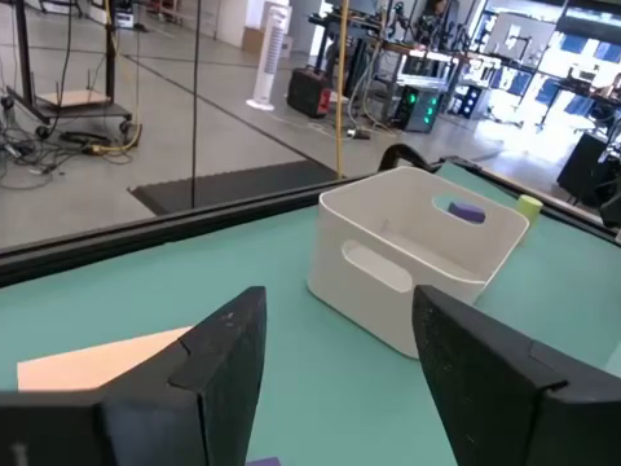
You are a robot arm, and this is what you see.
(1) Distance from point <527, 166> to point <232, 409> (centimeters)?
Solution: 484.1 cm
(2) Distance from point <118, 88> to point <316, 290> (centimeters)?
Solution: 346.2 cm
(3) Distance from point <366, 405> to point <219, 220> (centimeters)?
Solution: 22.1 cm
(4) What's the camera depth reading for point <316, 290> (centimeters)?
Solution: 34.6 cm
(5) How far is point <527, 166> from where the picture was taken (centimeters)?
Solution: 431.2 cm
